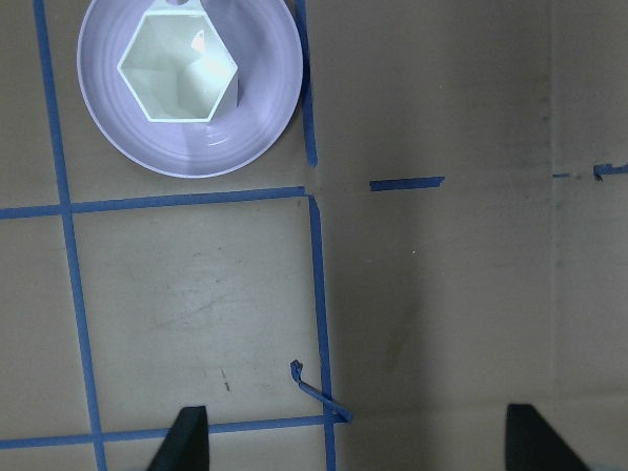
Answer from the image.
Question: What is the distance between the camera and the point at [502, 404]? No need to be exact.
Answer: about 513 millimeters

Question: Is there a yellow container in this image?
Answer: no

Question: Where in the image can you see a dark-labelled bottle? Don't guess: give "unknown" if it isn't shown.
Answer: unknown

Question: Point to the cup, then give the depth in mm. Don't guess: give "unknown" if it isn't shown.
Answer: [179, 66], 450 millimeters

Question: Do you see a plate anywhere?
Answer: yes

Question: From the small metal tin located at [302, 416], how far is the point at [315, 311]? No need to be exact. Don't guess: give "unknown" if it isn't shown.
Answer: unknown

